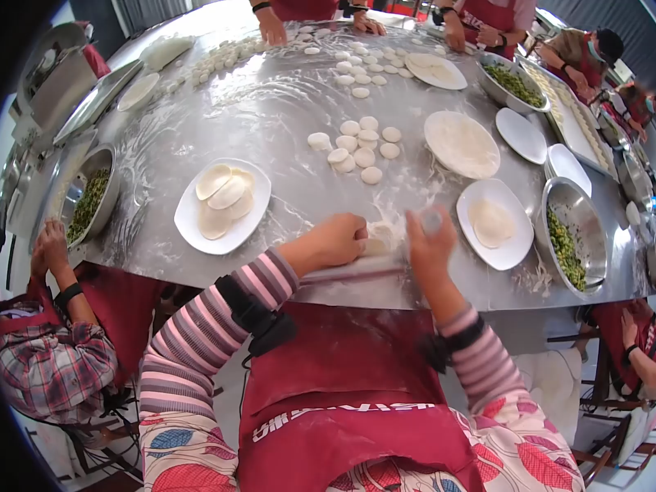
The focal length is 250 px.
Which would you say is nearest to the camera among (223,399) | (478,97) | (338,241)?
(338,241)

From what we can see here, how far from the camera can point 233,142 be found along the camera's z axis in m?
0.49

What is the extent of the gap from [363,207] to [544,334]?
147.4 cm

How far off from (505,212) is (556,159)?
28.6 centimetres

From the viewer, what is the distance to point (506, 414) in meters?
0.20

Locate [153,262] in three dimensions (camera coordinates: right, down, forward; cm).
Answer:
(-34.9, 3.1, 41.2)

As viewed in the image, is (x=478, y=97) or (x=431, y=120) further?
(x=478, y=97)

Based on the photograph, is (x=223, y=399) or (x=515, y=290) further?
(x=223, y=399)

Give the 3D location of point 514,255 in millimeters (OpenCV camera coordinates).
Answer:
(367, 18, 401)

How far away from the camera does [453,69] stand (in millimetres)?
550

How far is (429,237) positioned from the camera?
304mm

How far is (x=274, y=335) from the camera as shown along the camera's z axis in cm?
29.3

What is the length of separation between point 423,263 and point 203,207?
0.39 m

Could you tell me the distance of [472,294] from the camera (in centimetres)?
39.1

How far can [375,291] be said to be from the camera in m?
0.40

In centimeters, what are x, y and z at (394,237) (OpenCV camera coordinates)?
(11.3, -1.5, 42.0)

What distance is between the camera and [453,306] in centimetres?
30.7

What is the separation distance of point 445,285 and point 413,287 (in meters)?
0.09

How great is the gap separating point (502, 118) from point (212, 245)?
2.526 feet

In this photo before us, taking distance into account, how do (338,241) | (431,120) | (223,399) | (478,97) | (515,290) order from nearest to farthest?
(338,241)
(515,290)
(431,120)
(478,97)
(223,399)

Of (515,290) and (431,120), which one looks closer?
(515,290)

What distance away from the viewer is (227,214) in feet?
1.37

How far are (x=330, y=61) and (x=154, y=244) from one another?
0.64 metres
